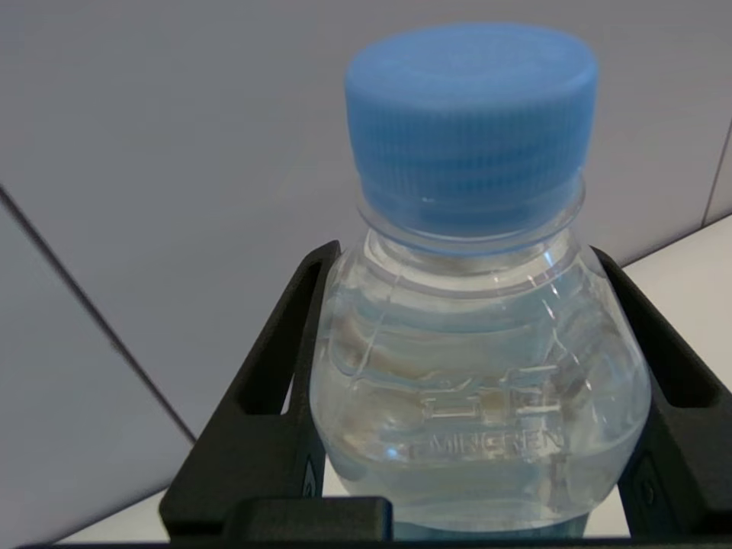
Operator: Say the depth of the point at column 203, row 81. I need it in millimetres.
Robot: I'd say 183 millimetres.
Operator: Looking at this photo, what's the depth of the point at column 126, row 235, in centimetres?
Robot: The point at column 126, row 235 sits about 20.6 centimetres away.
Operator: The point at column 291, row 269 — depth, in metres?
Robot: About 0.244 metres from the camera.
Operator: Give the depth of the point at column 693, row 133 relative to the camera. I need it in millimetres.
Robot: The camera is 306 millimetres from the point at column 693, row 133.
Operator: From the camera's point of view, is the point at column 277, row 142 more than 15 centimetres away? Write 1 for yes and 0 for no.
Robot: 1
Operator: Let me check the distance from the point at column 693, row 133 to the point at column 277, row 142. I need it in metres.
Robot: Close to 0.277 metres.
